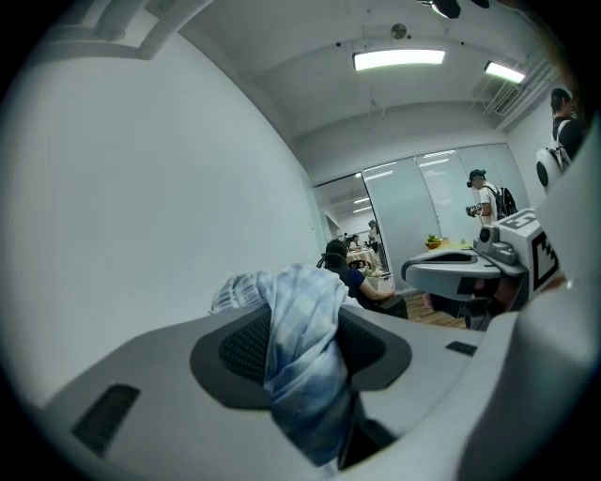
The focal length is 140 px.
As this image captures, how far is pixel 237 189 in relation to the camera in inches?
24.22

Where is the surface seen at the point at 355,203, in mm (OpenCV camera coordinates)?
(1387, -880, 3397)

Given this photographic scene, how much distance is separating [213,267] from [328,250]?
985 millimetres

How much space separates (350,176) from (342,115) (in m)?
1.279

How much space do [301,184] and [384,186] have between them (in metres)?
1.638

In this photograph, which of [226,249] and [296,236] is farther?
[296,236]

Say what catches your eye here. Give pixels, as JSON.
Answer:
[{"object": "cloth", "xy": [303, 349]}]

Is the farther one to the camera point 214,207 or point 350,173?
point 350,173

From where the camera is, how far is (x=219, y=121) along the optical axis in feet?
1.779

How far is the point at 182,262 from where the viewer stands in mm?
323

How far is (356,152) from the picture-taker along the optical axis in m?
2.451

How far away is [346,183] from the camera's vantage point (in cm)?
292.4

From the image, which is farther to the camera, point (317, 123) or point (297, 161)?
point (317, 123)

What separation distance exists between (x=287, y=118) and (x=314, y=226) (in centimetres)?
206.3

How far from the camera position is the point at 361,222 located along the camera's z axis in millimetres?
3446

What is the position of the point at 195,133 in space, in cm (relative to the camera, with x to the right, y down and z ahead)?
(-41.5, -41.4, 40.9)

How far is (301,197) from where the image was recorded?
1.719 metres

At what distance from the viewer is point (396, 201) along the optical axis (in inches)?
89.75
